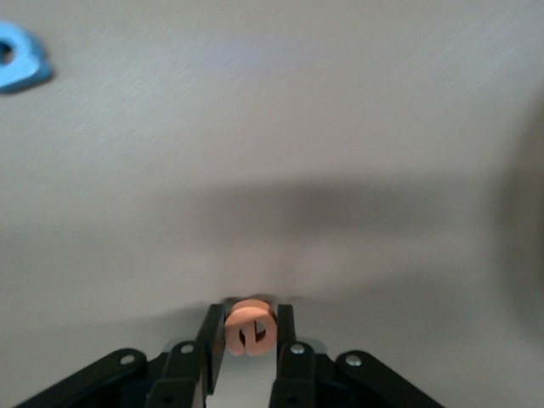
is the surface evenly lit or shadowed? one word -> Shadowed
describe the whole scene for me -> A two-finger gripper at the bottom of the frame has a small orange piece shaped like a rounded letter m between its fingertips. Below is a plain light grey surface with soft shadows across it. A blue piece with a hole in it is partly cut off at the upper left, and there's a blurry brownish area at the right edge.
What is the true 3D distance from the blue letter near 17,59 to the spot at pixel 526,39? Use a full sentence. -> The spot at pixel 526,39 lies at a distance from the blue letter near 17,59 of about 9.0 inches.
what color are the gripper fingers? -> black
